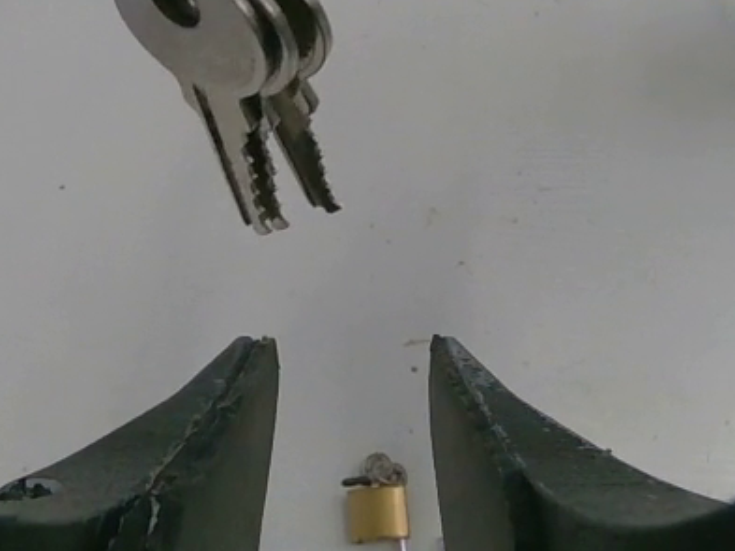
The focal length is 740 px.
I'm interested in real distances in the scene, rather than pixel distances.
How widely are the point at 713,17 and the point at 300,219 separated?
1.027 ft

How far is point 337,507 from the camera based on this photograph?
383mm

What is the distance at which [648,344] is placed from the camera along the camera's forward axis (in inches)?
15.64

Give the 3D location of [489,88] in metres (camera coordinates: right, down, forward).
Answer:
(0.083, -0.128, 0.502)

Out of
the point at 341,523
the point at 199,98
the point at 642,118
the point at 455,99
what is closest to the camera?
the point at 199,98

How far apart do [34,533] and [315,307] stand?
400 millimetres

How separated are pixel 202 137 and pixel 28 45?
0.21m

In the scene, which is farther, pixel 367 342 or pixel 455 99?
pixel 455 99

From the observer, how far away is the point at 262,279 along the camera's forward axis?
45.8cm

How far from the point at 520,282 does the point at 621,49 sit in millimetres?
193

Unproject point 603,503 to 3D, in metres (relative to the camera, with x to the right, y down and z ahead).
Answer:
(0.022, 0.022, 0.070)

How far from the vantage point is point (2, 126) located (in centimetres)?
56.6

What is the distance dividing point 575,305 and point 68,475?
0.37 m

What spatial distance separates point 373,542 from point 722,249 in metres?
0.25

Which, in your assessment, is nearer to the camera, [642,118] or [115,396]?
[115,396]

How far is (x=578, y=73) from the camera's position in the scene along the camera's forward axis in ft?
1.62

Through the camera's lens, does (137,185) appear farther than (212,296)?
Yes

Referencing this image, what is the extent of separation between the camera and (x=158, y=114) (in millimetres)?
543

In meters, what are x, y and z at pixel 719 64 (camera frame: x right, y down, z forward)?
(0.229, -0.138, 0.480)

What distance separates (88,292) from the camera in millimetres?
475

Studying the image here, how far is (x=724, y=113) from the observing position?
461mm

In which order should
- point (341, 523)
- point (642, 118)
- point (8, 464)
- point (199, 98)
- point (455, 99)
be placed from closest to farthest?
point (199, 98) < point (341, 523) < point (8, 464) < point (642, 118) < point (455, 99)

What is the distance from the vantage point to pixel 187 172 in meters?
0.51
